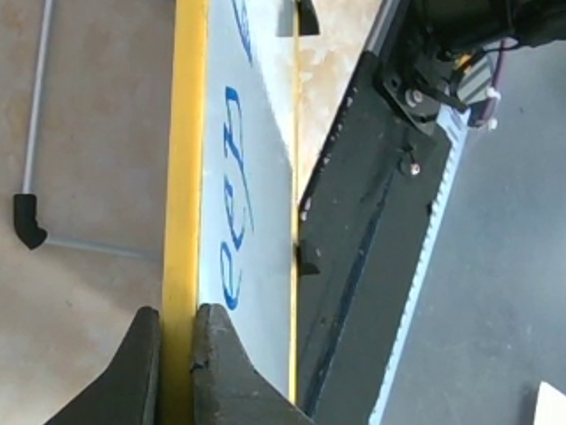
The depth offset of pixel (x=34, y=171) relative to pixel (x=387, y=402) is -18 cm.
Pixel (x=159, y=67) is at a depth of 41 cm.
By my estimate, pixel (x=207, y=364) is 11 cm from the camera.
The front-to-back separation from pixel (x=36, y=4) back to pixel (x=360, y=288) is 16 cm.
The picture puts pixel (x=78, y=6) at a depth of 37 cm.
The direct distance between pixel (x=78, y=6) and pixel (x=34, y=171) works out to 9 cm.
